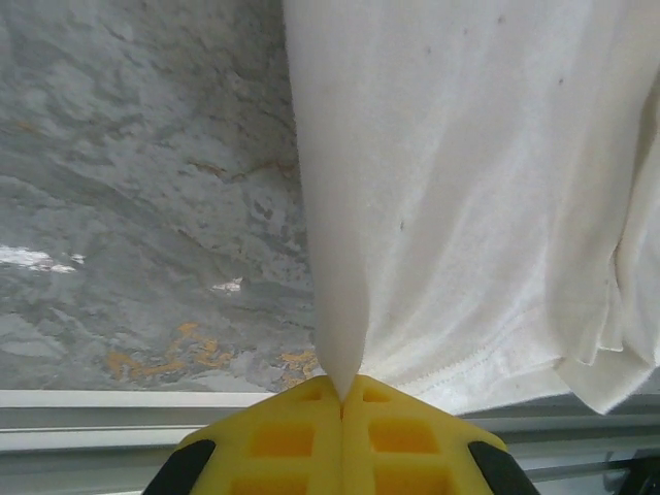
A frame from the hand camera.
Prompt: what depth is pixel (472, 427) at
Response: The depth is 6.8 cm.

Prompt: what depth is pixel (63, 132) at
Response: The depth is 9.8 cm.

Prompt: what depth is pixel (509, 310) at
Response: The depth is 16.9 cm.

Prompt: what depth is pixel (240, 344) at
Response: The depth is 13.4 cm.

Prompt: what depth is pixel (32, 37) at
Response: The depth is 9.0 cm.

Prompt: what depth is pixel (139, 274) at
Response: The depth is 11.5 cm.

